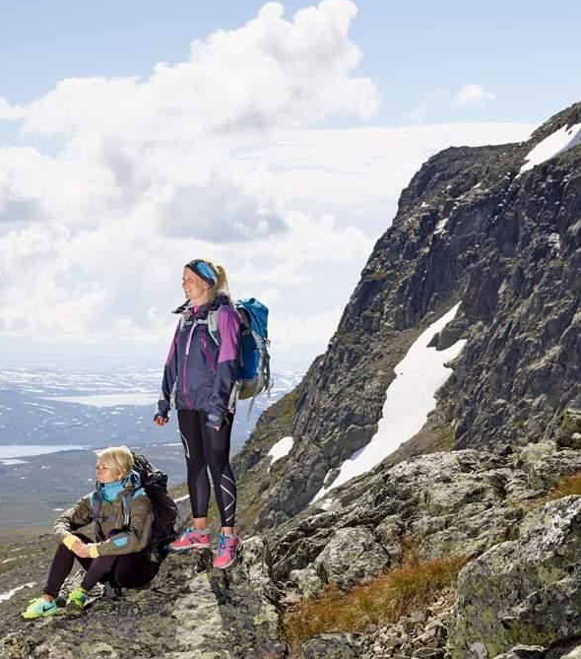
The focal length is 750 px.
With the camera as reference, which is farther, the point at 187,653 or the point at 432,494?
the point at 432,494

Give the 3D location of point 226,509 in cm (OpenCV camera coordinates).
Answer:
(-107, 303, 1260)

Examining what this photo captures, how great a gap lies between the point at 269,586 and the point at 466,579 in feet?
13.1

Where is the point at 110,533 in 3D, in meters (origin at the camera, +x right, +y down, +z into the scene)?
(-2.76, 3.13, 11.46)

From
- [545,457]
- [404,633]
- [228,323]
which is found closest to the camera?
[404,633]

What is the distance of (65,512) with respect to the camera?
11966 millimetres

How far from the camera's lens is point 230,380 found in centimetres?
1191

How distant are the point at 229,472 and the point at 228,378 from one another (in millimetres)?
1843

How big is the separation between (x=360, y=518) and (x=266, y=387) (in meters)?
4.47

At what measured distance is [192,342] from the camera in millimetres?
12418

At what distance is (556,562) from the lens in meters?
8.83

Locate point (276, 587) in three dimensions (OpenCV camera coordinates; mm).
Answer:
(-241, 4339, 12593)

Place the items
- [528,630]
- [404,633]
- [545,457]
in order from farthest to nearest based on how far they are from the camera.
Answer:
[545,457], [404,633], [528,630]

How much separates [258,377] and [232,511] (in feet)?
7.80

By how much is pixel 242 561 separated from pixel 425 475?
15.2 feet

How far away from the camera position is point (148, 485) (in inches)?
476

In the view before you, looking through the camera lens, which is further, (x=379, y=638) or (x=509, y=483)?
(x=509, y=483)

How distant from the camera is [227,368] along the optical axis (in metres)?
11.9

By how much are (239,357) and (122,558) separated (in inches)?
145

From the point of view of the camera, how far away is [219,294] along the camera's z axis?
12372 mm

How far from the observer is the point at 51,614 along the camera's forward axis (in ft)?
37.4

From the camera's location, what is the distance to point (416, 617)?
33.8ft

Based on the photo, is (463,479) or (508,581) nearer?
(508,581)
